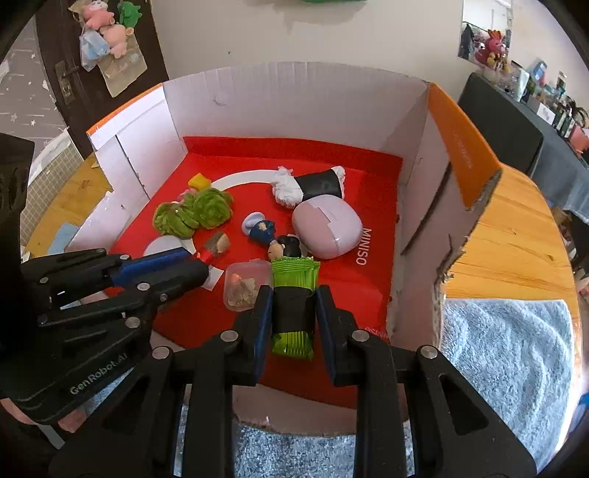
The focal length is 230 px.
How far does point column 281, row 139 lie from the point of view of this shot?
21.5cm
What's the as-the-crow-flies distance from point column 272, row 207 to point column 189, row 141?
15.2cm
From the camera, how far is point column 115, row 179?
17.5cm
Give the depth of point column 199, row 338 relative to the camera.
12.9cm
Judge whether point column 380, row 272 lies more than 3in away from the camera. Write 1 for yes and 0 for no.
1
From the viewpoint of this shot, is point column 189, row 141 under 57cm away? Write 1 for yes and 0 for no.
1
